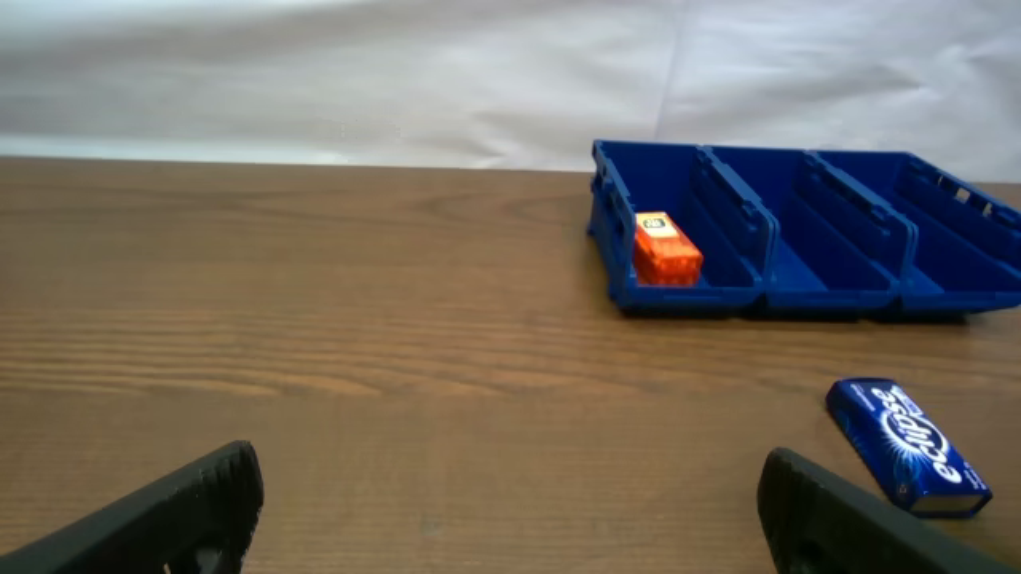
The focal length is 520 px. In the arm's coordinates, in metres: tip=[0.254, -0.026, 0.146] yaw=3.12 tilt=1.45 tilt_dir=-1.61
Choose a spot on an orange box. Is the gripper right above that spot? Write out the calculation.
Orange box: pixel (667, 255)
Spot straight below the gripper: below the picture
Offset right in the picture: about 0.112 m
Offset up in the picture: about 0.269 m
Picture right, in the arm's axes = (cos(yaw), sin(yaw)) = (cos(3.12), sin(3.12)) = (-1.000, 0.022)
Picture up, in the arm's axes = (-sin(yaw), cos(yaw)) = (-0.022, -1.000)
Move = offset right * picture right + offset up * picture up = 0.112 * (-1.000, 0.022) + 0.269 * (-0.022, -1.000) = (-0.118, -0.267) m
Goal = tip + move = (0.254, -0.026) + (-0.118, -0.267) = (0.136, -0.293) m
Length of the move = sqrt((-0.118)^2 + (-0.267)^2) = 0.292 m
Lined up (within 0.02 m)? 0.292 >= 0.02, so no
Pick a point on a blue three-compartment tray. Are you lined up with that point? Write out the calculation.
Blue three-compartment tray: pixel (835, 231)
Spot straight below the gripper: below the picture
Offset right in the picture: about 0.262 m
Offset up in the picture: about 0.329 m
Picture right, in the arm's axes = (cos(yaw), sin(yaw)) = (cos(3.12), sin(3.12)) = (-1.000, 0.022)
Picture up, in the arm's axes = (-sin(yaw), cos(yaw)) = (-0.022, -1.000)
Move = offset right * picture right + offset up * picture up = 0.262 * (-1.000, 0.022) + 0.329 * (-0.022, -1.000) = (-0.269, -0.323) m
Goal = tip + move = (0.254, -0.026) + (-0.269, -0.323) = (-0.015, -0.349) m
Length of the move = sqrt((-0.269)^2 + (-0.323)^2) = 0.420 m
Lined up (within 0.02 m)? 0.420 >= 0.02, so no
